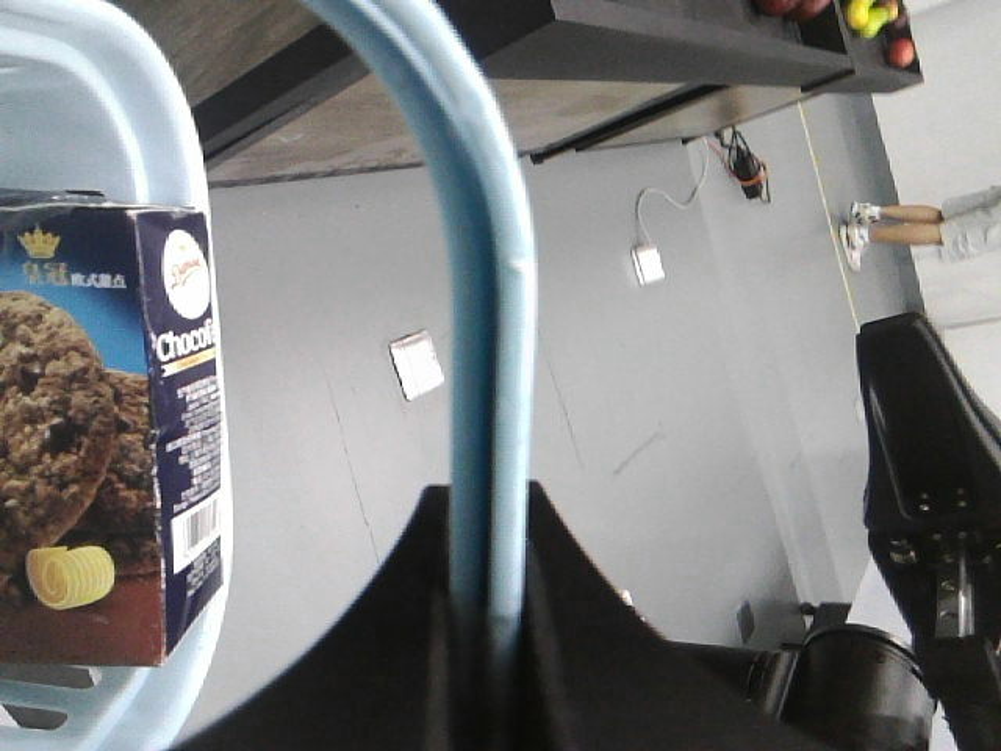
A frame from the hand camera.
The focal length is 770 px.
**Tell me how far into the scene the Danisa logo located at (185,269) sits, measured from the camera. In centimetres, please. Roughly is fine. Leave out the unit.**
21

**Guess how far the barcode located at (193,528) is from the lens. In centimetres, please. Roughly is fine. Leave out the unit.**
22

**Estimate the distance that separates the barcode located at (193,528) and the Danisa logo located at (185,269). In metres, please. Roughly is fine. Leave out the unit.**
0.07

